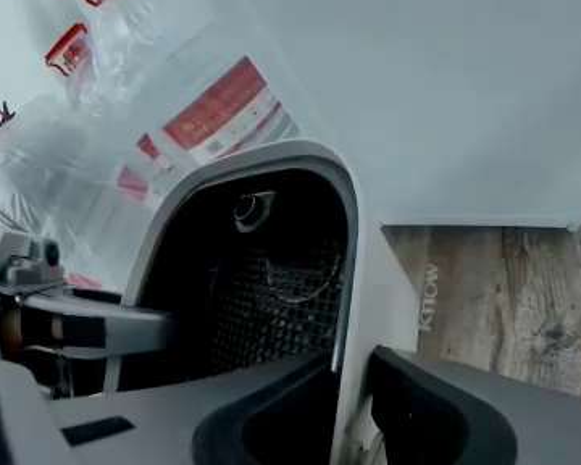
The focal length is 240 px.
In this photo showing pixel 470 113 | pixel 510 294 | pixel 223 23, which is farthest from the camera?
pixel 223 23

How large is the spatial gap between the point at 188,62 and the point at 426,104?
0.312 m

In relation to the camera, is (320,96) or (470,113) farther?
(320,96)

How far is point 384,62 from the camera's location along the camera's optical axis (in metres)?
0.129

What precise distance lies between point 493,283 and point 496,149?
157 millimetres

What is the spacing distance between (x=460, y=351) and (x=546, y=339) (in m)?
0.094

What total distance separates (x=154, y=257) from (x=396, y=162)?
0.217m

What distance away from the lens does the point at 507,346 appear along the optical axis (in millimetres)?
170

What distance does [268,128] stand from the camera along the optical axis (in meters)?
0.383

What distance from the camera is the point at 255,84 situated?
34.0 cm

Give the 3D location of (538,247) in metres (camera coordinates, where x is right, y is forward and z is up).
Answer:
(0.269, 0.180, -0.018)

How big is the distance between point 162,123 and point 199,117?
0.191ft

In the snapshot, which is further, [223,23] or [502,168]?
[223,23]

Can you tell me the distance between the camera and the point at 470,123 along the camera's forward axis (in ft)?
0.426

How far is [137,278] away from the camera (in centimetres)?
18.7

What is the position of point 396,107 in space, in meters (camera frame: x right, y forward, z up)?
(0.073, 0.154, 0.093)

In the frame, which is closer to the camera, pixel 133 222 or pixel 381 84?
pixel 381 84

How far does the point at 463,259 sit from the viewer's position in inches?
9.20

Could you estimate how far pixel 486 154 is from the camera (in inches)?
5.56

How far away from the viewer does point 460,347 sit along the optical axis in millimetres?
201

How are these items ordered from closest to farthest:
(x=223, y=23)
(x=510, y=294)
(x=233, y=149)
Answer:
1. (x=510, y=294)
2. (x=223, y=23)
3. (x=233, y=149)

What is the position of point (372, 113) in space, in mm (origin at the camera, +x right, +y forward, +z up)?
(60, 172, 95)

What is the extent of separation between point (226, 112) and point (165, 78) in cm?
9.7
